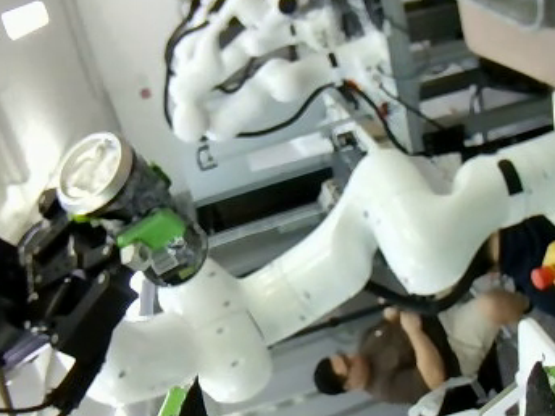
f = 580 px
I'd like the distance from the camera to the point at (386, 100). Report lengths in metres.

1.895

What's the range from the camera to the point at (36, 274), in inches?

14.6

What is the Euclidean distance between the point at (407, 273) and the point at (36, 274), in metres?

0.536

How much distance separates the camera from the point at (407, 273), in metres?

0.784

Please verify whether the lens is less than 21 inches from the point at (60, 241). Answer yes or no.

yes

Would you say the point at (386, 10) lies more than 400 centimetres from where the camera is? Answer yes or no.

no

